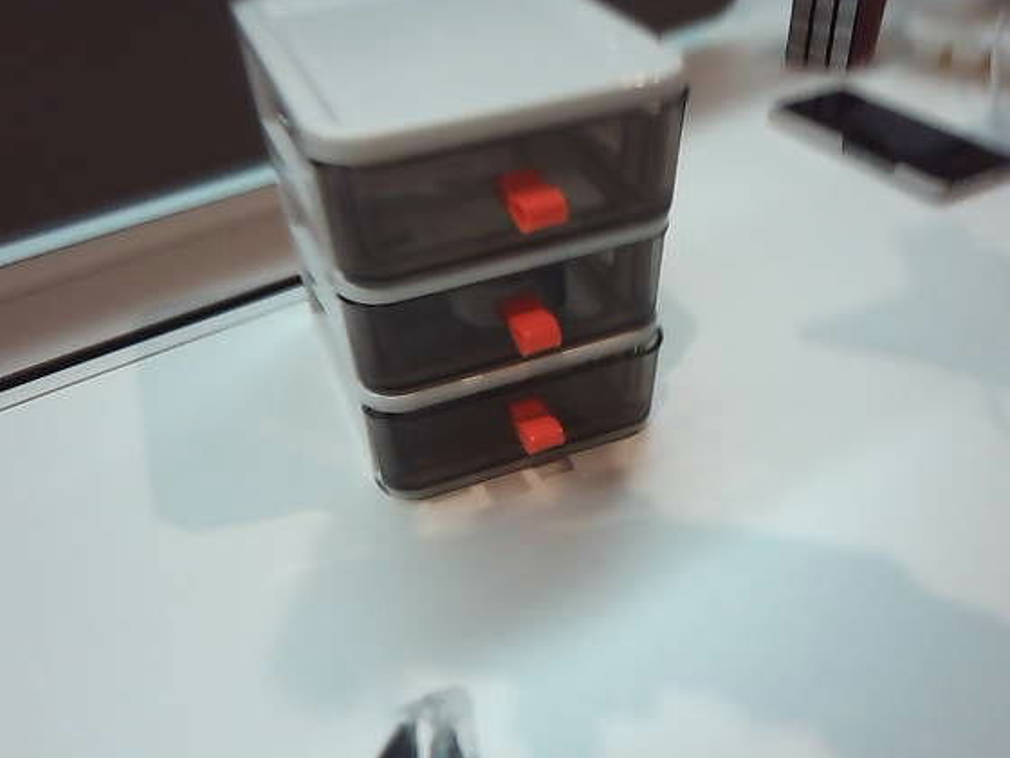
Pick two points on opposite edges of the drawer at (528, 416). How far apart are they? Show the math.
Physical size ≈ 12.6 cm
Opposite edges: (374, 458), (651, 384)
Size in pixels = sqrt((651 - 374)^2 + (458 - 384)^2) = 287 px
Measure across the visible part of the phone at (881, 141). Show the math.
Physical size ≈ 16.2 cm
Opposite edges: (784, 103), (989, 183)
Size in pixels = sqrt((989 - 784)^2 + (183 - 103)^2) = 220 px
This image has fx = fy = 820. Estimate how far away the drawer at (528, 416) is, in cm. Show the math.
Distance = focal length * physical size / size in pixels = 820 * 12.6 / 287 = 36.0 cm
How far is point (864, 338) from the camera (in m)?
0.423
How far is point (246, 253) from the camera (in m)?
0.516
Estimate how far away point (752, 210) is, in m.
0.526
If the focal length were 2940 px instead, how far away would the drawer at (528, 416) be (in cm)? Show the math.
Distance = focal length * physical size / size in pixels = 2940 * 12.6 / 287 = 129.1 cm
